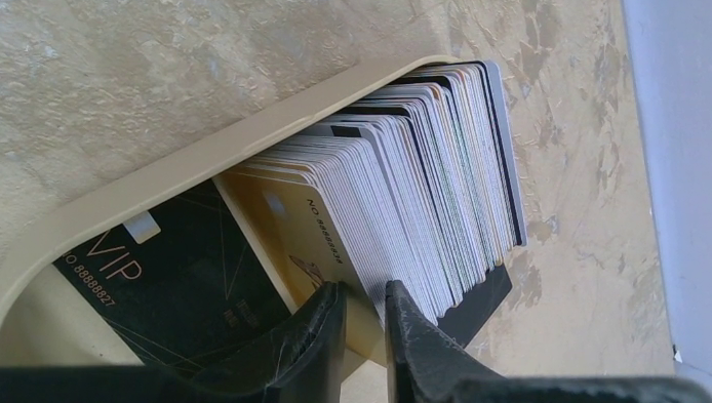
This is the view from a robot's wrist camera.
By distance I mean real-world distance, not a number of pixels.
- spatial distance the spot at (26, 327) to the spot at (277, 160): 9 cm
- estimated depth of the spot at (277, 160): 14 cm
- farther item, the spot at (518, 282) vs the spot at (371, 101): the spot at (518, 282)
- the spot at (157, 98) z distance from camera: 15 cm
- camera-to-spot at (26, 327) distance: 14 cm
